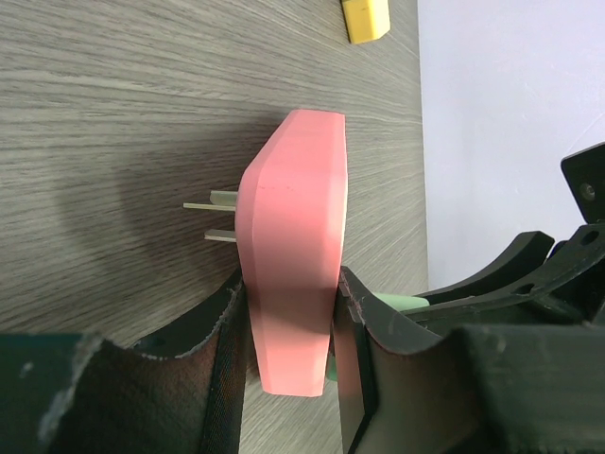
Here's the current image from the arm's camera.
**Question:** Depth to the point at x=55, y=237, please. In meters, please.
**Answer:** 0.109

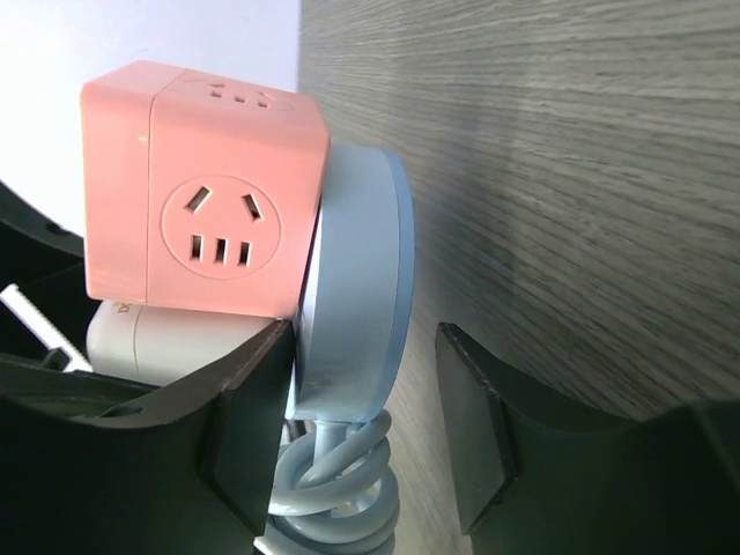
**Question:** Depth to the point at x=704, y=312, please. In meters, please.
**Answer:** 0.082

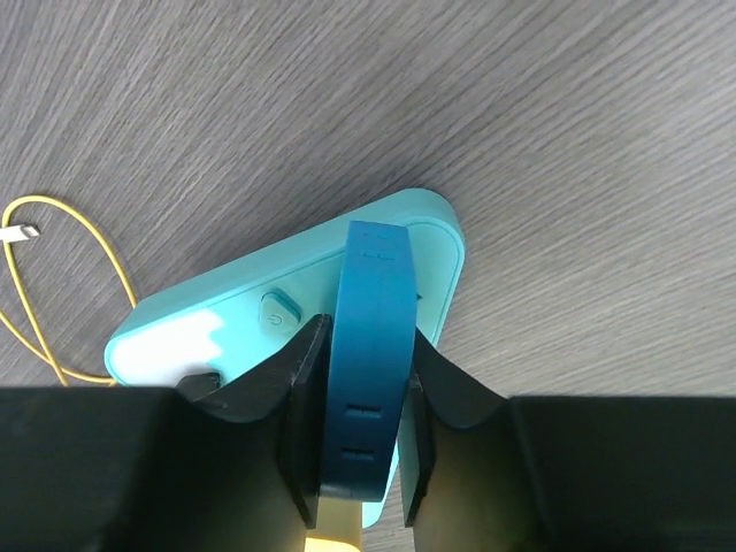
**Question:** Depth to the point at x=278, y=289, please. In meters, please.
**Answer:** 0.145

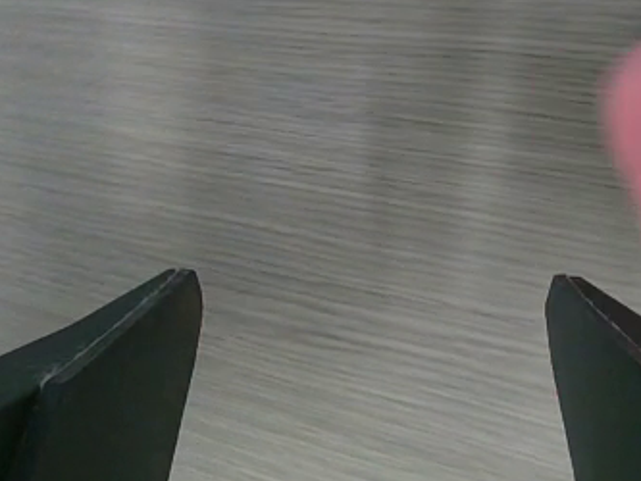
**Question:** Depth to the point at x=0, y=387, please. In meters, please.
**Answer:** 0.090

